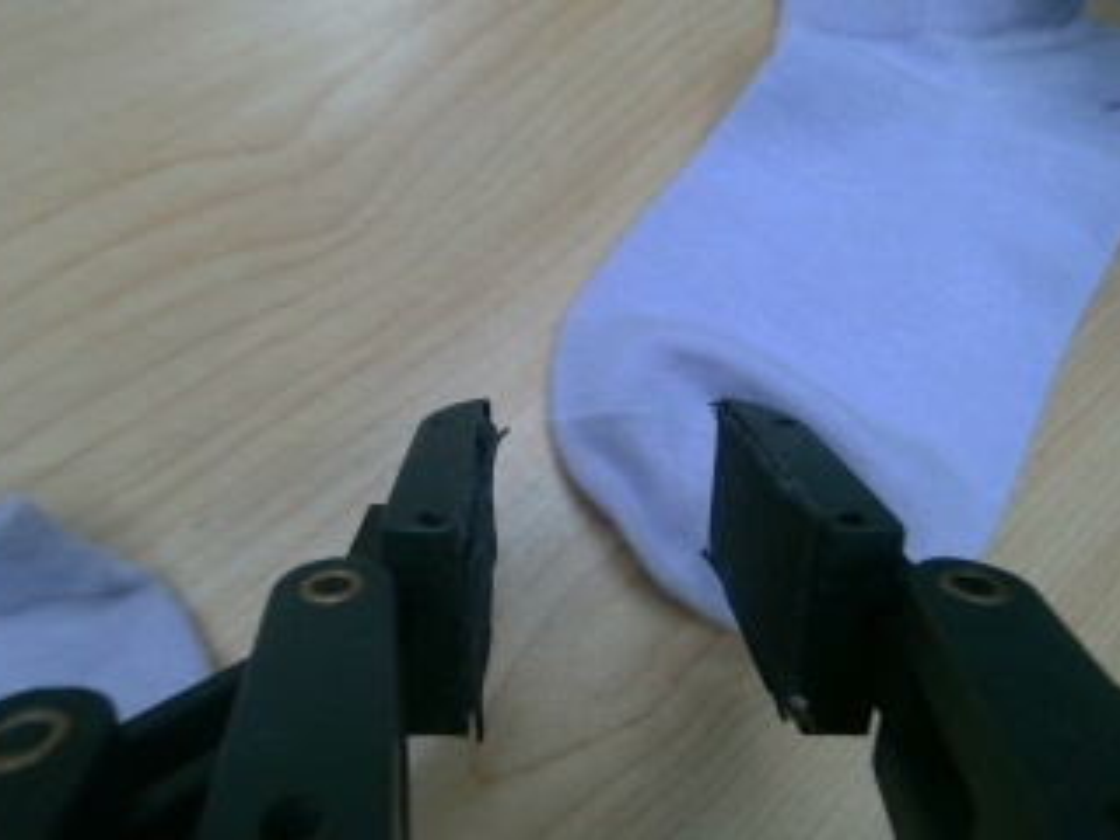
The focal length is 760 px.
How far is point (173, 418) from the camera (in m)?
0.129
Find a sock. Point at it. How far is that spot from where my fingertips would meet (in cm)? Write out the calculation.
Where the fingertips would meet: at (594, 463), depth ≈ 11.2 cm
Sock: at (852, 278), depth ≈ 14.6 cm
Ahead = object depth − fingertip depth = 14.6 − 11.2 = 3.4 cm
Right of the fingertips ≈ 5.3 cm
Down from the fingertips ≈ -3.4 cm
Straight-line distance = √(ahead² + right² + down²) = √(3.4² + 5.3² + (-3.4)²) = 7.2 cm
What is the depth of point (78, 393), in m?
0.130
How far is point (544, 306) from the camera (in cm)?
14.3
